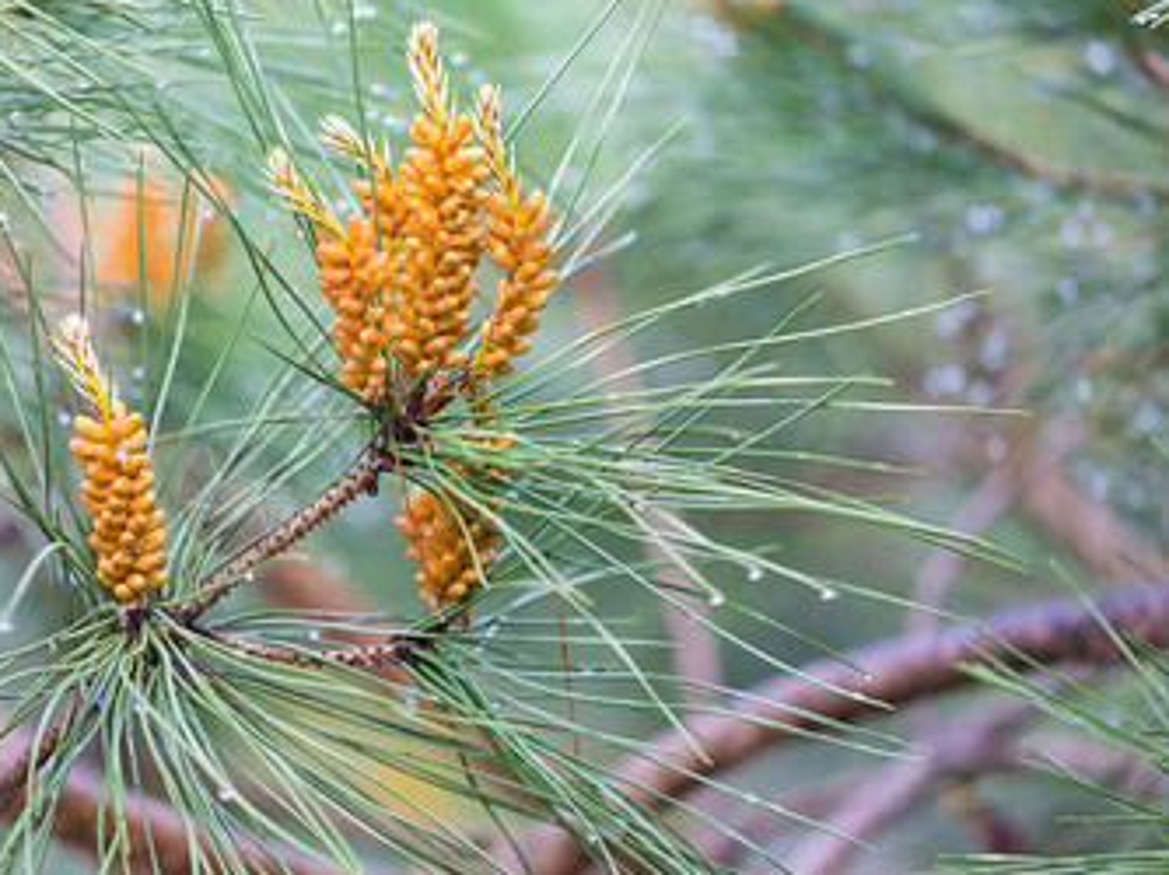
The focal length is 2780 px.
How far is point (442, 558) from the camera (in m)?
0.526
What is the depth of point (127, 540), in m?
0.512
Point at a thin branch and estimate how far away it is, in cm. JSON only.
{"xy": [292, 530], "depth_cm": 51.3}
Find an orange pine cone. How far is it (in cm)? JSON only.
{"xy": [435, 222], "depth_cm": 49.4}
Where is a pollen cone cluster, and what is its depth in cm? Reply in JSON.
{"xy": [432, 292], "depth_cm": 50.0}
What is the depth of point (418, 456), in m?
0.508
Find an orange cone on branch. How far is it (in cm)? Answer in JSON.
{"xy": [113, 474], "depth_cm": 50.8}
